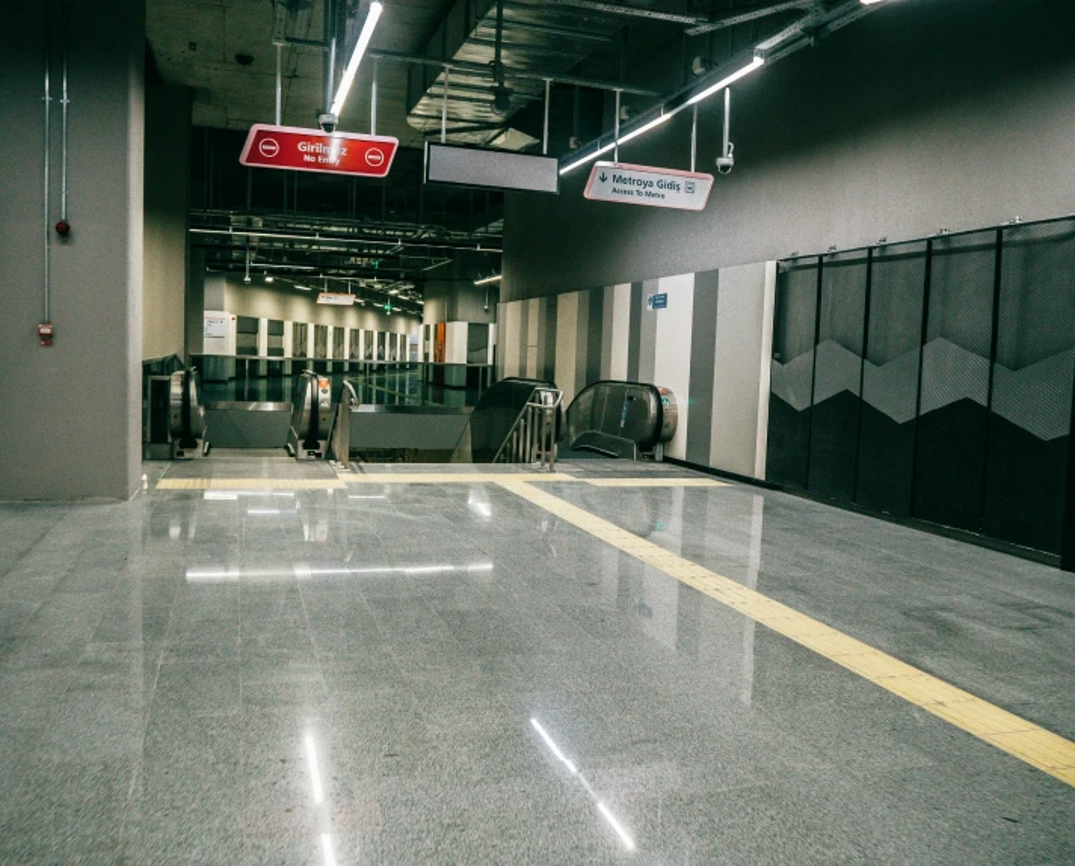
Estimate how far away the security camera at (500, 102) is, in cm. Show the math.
Opposite edges: (503, 85), (499, 116)
True span ≈ 31.4 cm
Span in the image = √((503 - 499)² + (116 - 85)²) = 31 px
Focal length ≈ 900 px
Depth = focal length · true span / span in the image = 900 · 31.4 / 31 = 911.6 cm
